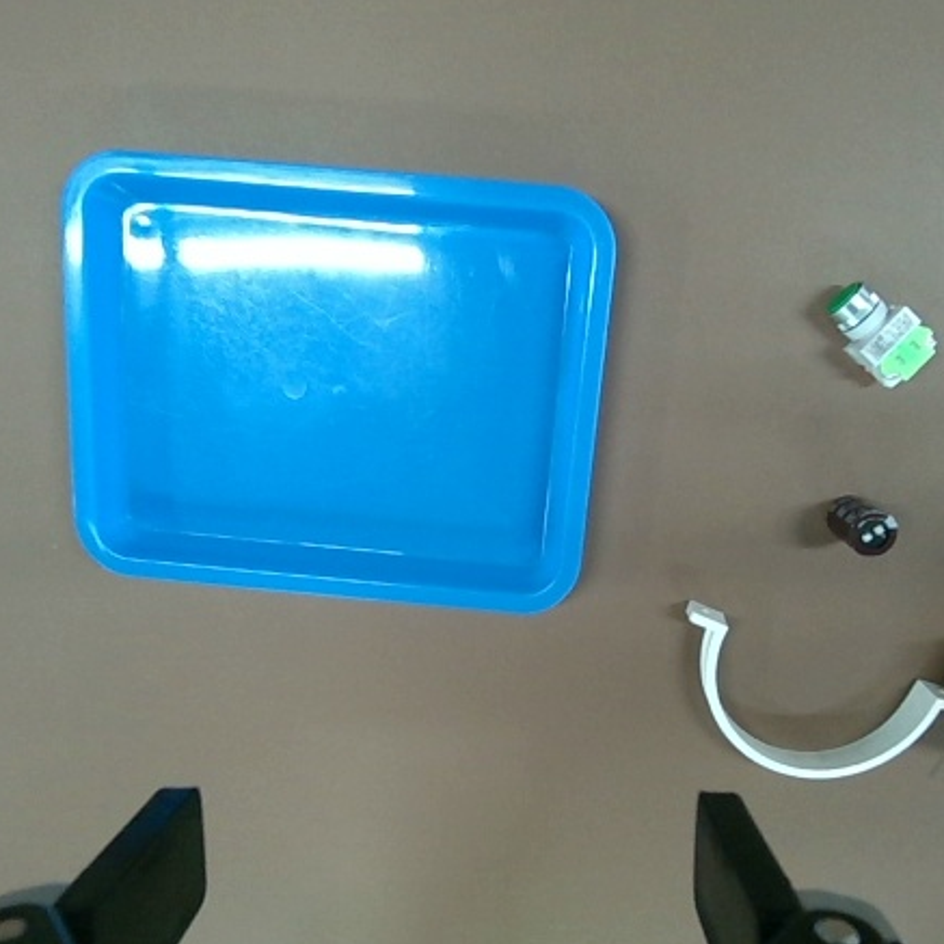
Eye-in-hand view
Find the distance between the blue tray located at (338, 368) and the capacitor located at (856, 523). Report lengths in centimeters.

34 cm

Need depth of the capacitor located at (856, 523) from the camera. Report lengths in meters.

0.51 m

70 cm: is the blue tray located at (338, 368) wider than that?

No

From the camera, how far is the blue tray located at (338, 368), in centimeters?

54 cm

